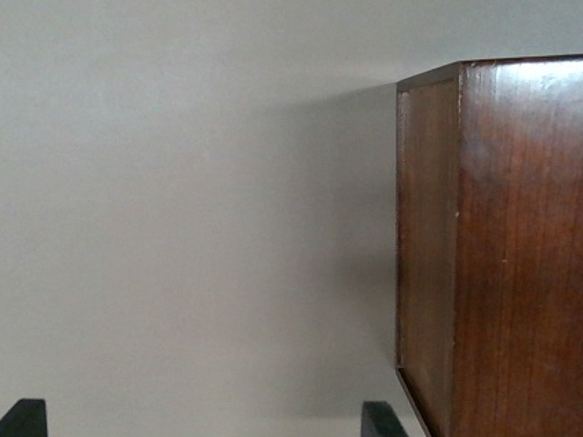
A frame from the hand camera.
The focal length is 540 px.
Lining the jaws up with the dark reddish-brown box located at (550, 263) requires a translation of 251 mm right and 13 mm up.
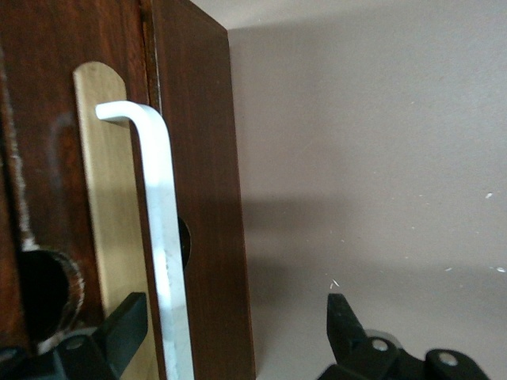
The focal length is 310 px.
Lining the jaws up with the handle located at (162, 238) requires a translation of 30 mm left and 45 mm up.
